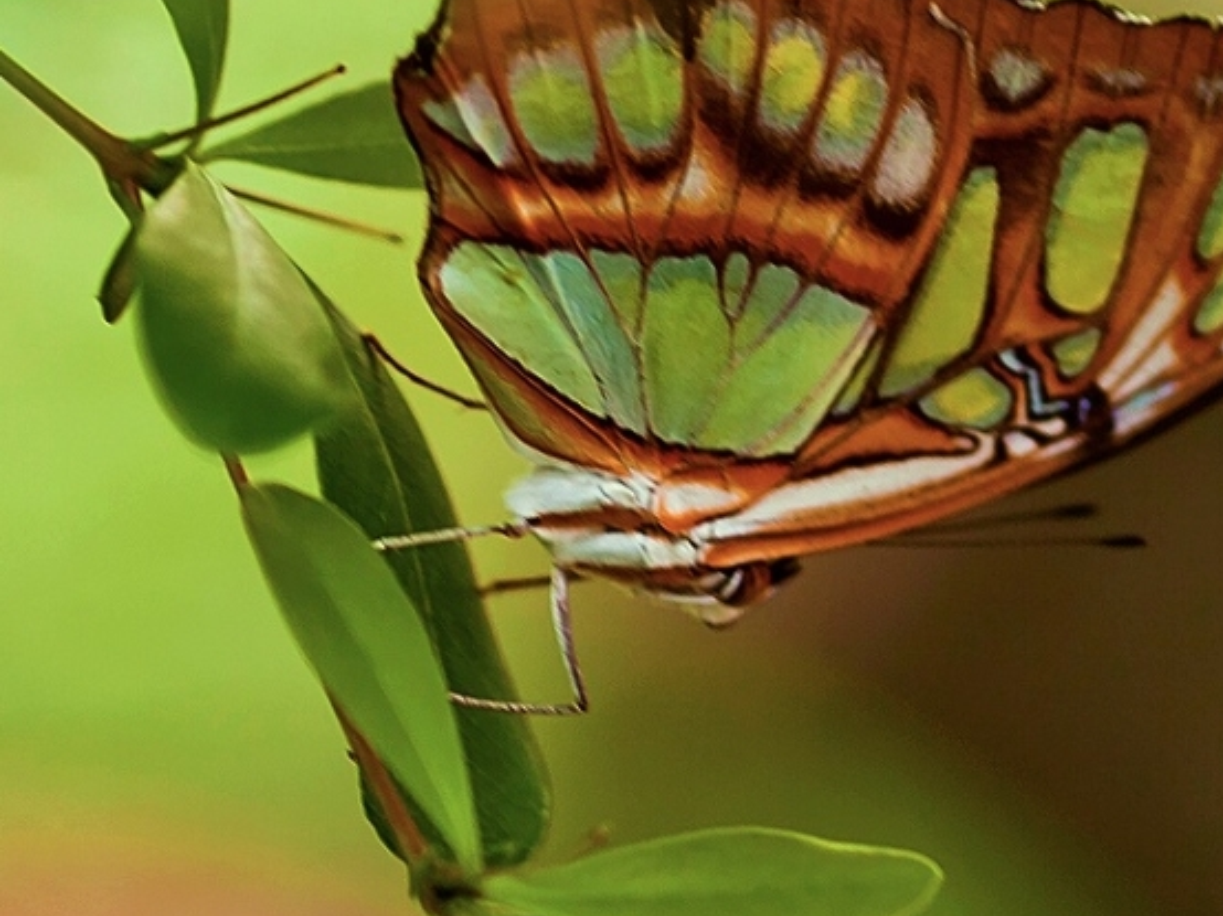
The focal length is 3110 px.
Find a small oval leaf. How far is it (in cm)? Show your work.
Position in the image: (440, 592)
Edge pixels: (327, 303), (528, 850)
Size in the image = sqrt((528 - 327)^2 + (850 - 303)^2) = 583 px
Physical size: about 2.7 cm
Depth = focal length * physical size / size in the image = 3110 * 2.7 / 583 = 14.4 cm
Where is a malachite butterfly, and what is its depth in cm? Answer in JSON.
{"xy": [868, 226], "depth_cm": 16.0}
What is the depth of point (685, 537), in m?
0.165
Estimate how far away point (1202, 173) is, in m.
0.165
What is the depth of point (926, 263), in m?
0.163
